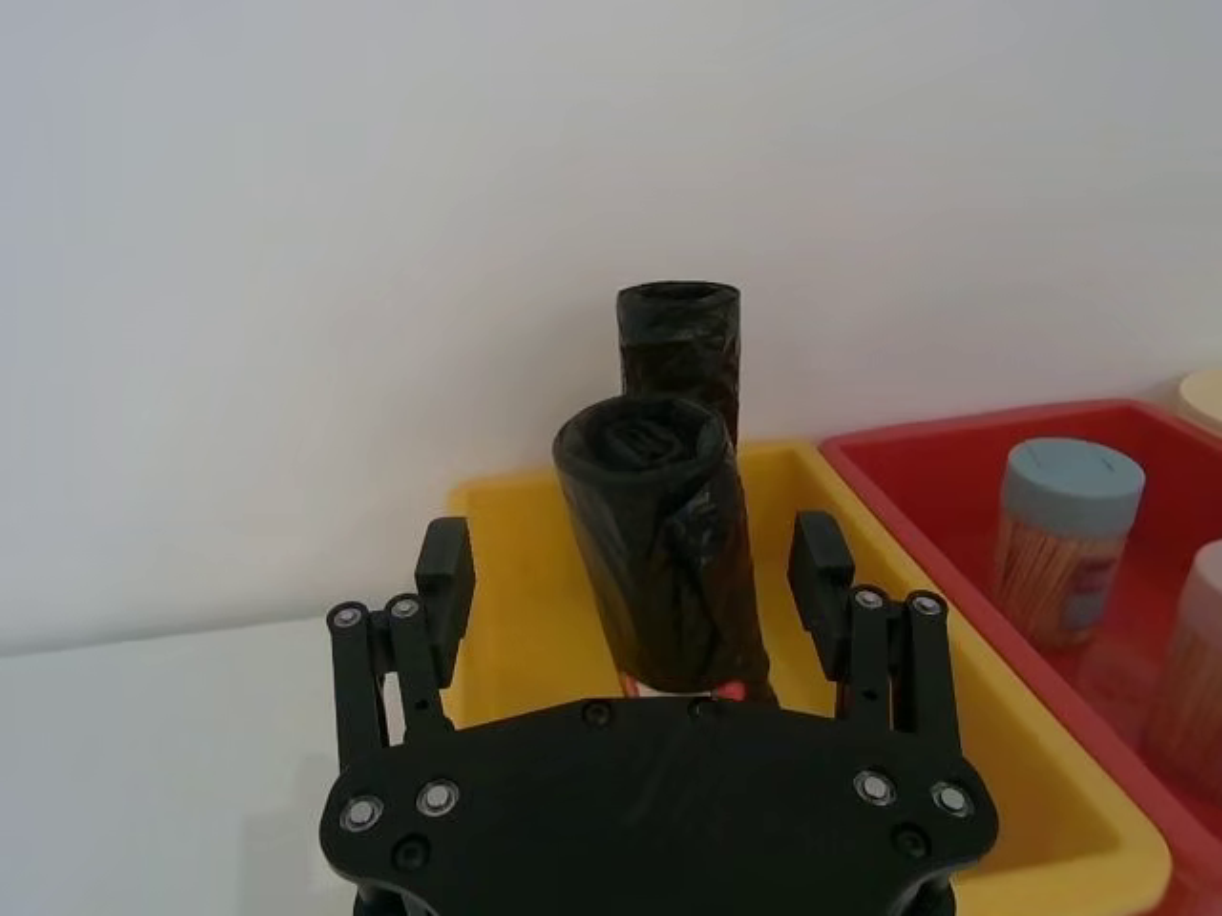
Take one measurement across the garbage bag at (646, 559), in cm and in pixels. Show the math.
Actual span ≈ 3.9 cm
Edge pixels: (588, 573), (748, 535)
Span in pixels = sqrt((748 - 588)^2 + (573 - 535)^2) = 164 px
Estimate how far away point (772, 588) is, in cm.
36.2
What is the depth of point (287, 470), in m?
0.344
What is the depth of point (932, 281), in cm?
37.1
